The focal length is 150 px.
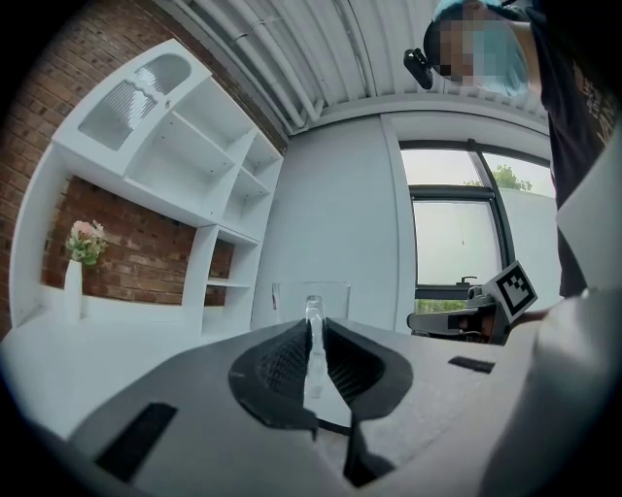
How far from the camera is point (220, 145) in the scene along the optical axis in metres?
0.725

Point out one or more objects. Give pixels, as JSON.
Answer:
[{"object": "handle", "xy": [313, 319]}]

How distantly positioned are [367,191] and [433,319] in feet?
3.298

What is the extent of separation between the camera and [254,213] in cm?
90.4

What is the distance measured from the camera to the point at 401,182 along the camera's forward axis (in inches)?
35.29

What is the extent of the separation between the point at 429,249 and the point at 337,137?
1.353 m

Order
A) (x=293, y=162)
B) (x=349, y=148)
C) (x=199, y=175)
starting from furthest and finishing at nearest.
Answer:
(x=293, y=162) → (x=349, y=148) → (x=199, y=175)

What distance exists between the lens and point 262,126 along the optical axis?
1.154m

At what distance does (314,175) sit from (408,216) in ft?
2.814

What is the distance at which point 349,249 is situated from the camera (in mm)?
944

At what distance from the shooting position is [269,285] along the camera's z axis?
1131 mm

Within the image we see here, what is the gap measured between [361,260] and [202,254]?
86.6 cm

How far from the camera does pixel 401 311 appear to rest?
71.1cm

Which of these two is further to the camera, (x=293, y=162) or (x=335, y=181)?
(x=293, y=162)

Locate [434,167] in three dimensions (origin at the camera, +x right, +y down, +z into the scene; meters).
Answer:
(1.220, -0.803, 1.103)

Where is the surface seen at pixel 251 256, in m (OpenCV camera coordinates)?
(-0.355, 0.053, 0.813)

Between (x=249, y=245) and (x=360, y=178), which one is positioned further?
(x=360, y=178)

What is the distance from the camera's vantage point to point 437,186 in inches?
39.37
